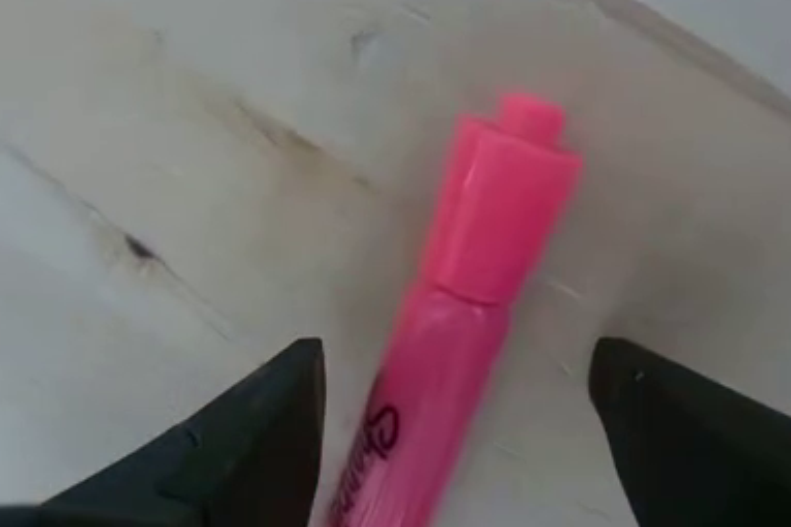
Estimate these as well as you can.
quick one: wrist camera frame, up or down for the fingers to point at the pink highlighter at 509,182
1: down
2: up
2: up
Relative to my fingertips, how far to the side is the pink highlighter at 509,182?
right by 0.4 cm
